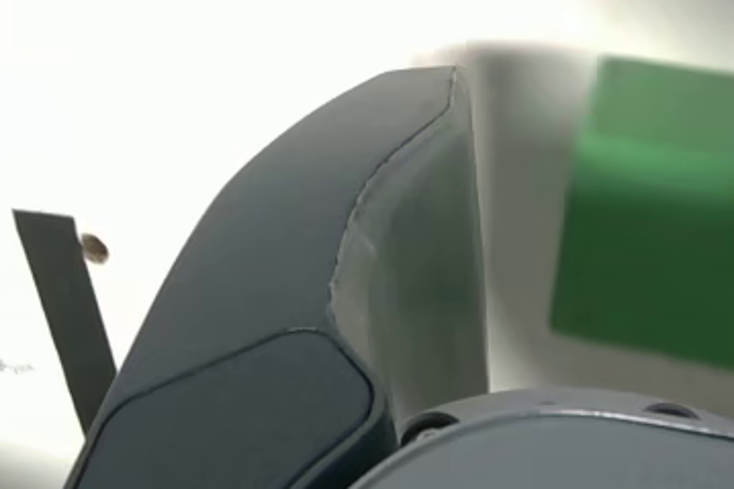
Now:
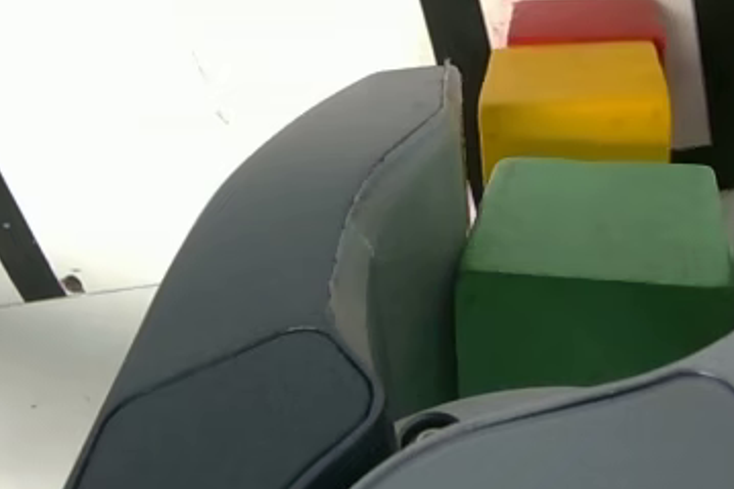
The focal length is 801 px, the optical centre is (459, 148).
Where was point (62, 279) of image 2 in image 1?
out of view
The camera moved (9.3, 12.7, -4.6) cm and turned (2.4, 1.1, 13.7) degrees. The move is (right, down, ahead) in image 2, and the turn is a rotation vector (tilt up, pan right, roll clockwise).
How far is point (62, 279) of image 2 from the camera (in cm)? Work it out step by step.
In image 1: out of view, so can't triangulate
Estimated depth ≈ 30.9 cm
